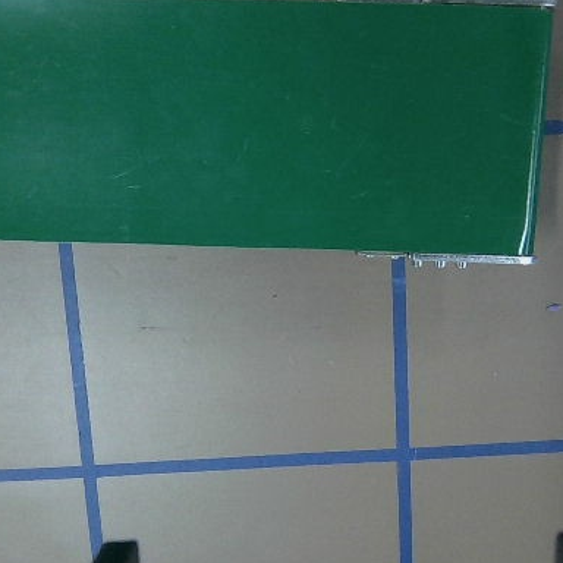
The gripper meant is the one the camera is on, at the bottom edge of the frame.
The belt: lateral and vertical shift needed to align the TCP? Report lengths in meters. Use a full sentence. The alignment correction needed for the belt in the gripper's own frame is 0.077 meters to the left and 0.147 meters up.
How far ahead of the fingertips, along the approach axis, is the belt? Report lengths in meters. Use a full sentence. Ignoring sideways offset, the belt is ahead of the fingertips along the tool axis by 0.275 meters.
